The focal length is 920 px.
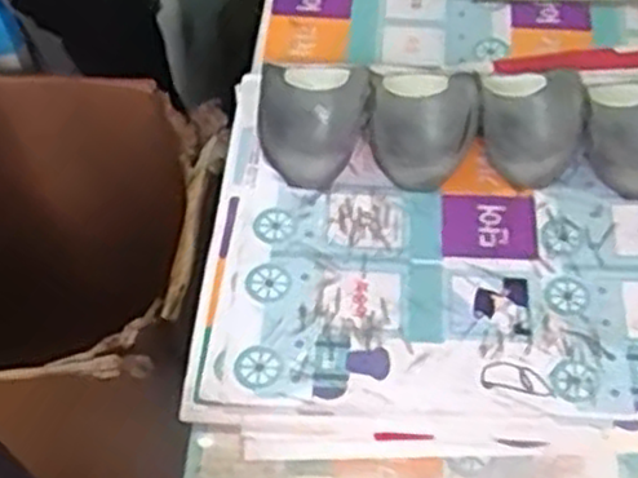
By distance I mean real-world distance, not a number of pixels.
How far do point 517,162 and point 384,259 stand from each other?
0.605ft

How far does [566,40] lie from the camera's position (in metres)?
1.05

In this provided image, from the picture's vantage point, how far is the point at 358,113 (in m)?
0.93

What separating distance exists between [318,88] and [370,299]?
258 mm

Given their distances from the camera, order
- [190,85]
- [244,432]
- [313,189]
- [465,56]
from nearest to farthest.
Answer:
1. [244,432]
2. [313,189]
3. [465,56]
4. [190,85]

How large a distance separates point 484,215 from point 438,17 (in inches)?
11.85

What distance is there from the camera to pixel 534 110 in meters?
0.94

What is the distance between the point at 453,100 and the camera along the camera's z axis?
3.091 ft

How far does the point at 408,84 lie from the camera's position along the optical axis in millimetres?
982

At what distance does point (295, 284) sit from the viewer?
2.700 feet

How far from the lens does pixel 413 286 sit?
0.82m

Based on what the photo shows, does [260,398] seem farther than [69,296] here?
No

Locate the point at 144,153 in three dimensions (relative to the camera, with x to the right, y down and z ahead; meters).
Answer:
(-0.268, -0.130, 1.459)

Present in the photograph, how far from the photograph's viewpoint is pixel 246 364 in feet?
2.54

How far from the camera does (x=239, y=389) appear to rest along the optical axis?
0.76 m

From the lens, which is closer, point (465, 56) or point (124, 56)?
point (465, 56)

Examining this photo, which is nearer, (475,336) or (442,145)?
(475,336)

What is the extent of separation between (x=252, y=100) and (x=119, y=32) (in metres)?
0.73

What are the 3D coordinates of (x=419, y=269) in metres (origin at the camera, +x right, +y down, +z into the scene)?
(0.090, 0.027, 0.832)

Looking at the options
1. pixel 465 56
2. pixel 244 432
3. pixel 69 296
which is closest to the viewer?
pixel 244 432

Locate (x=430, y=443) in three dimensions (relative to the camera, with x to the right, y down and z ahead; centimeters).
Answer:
(9.0, 16.5, 73.2)

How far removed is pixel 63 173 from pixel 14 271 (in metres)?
0.22

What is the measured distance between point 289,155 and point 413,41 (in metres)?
0.26
